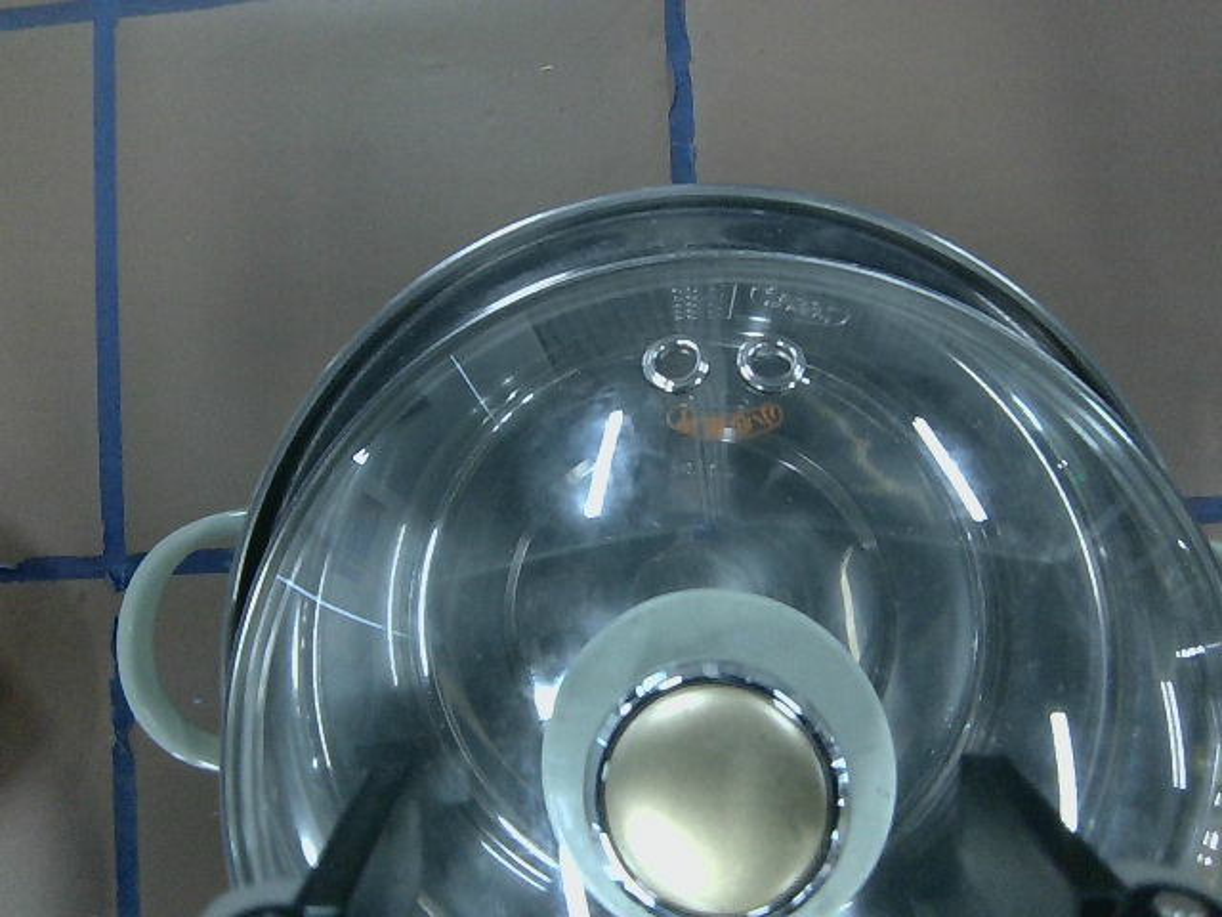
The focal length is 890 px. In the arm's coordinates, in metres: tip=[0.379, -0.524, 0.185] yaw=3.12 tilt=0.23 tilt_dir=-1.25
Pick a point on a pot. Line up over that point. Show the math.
Pot: pixel (659, 640)
Going straight down, the gripper lands at: (680, 778)
Offset right in the image ≈ -0.004 m
Offset up in the image ≈ 0.024 m
Image right, in the arm's axes = (cos(yaw), sin(yaw)) = (cos(3.12), sin(3.12)) = (-1.000, 0.022)
Image up, in the arm's axes = (-sin(yaw), cos(yaw)) = (-0.022, -1.000)
Move = offset right × image right + offset up × image up = -0.004 × (-1.000, 0.022) + 0.024 × (-0.022, -1.000) = (0.003, -0.024) m
Target = tip + move = (0.379, -0.524) + (0.003, -0.024) = (0.382, -0.548) m
Distance to move = √(0.003² + (-0.024)²) = 0.024 m
Lined up before the move (within 0.02 m)? 0.024 ≥ 0.02, so no
